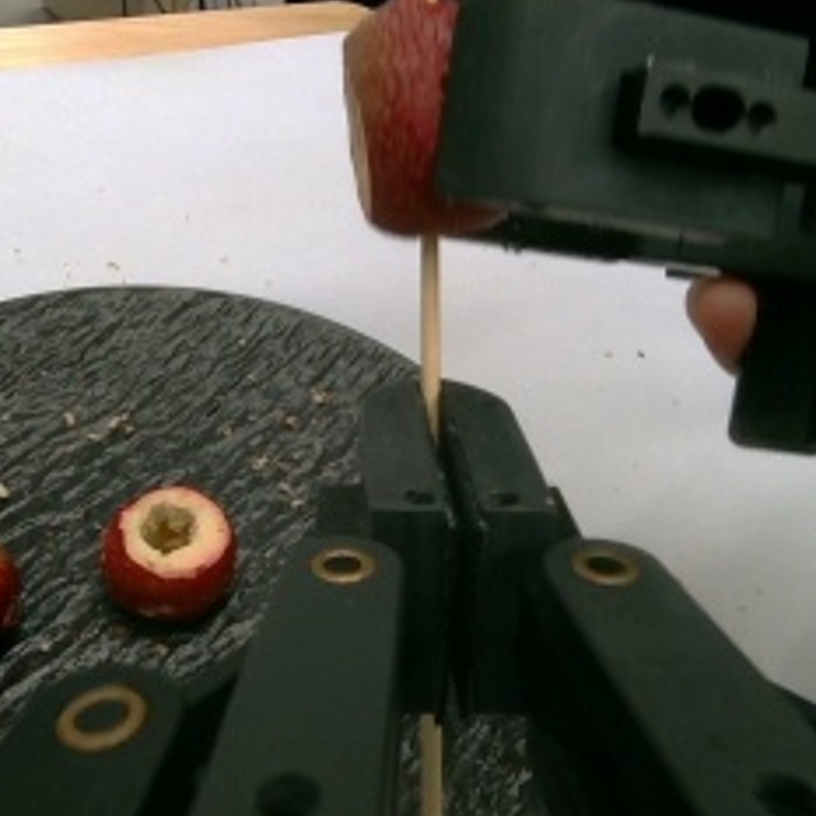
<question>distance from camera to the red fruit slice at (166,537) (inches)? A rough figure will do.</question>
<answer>7 in</answer>
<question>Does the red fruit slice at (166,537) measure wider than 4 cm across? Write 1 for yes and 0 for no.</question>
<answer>0</answer>
